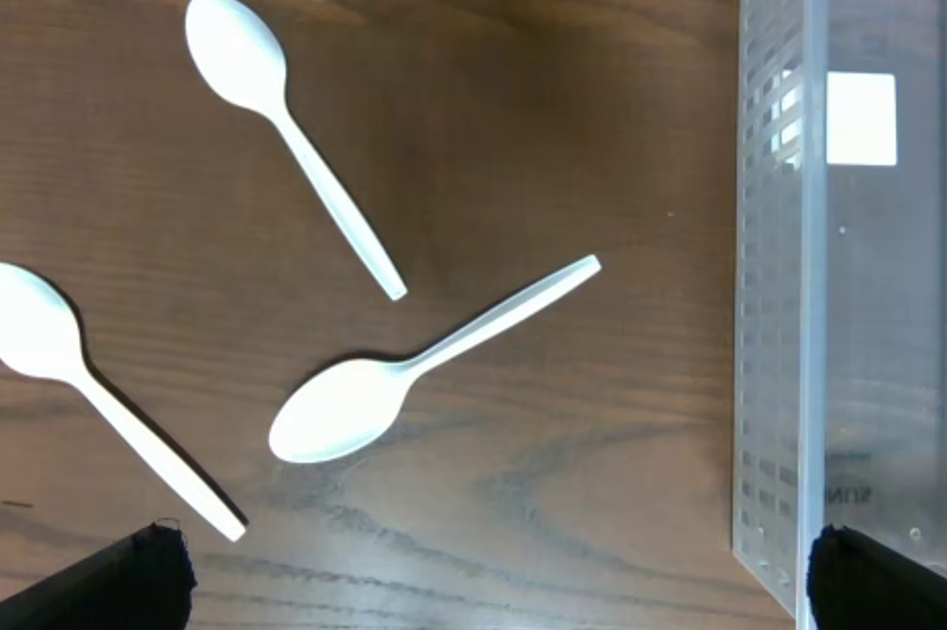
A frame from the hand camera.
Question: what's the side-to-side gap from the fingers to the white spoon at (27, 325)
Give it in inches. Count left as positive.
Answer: 8.2

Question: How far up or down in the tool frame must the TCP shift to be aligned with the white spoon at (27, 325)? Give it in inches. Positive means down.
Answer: 2.2

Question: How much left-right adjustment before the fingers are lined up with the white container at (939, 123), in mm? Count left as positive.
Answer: -219

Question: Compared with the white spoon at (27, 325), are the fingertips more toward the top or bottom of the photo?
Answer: bottom

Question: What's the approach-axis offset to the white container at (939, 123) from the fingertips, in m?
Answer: 0.264

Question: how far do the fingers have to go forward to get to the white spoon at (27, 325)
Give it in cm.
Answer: 19.4

